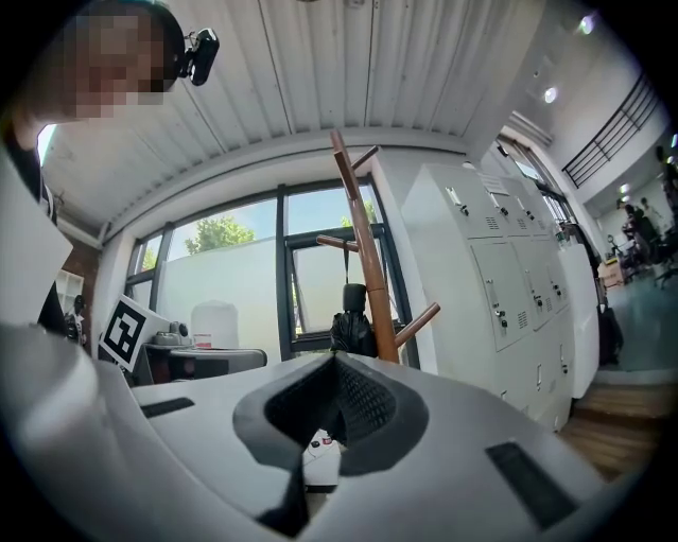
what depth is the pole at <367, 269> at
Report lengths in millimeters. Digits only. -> 268
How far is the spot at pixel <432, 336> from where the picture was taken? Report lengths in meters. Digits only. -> 0.81
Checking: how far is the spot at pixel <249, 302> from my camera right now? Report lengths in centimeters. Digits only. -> 119
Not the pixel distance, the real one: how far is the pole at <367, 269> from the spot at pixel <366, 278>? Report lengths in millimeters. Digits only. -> 15
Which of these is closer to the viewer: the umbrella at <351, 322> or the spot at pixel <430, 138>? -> umbrella at <351, 322>
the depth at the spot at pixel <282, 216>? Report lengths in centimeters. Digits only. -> 135
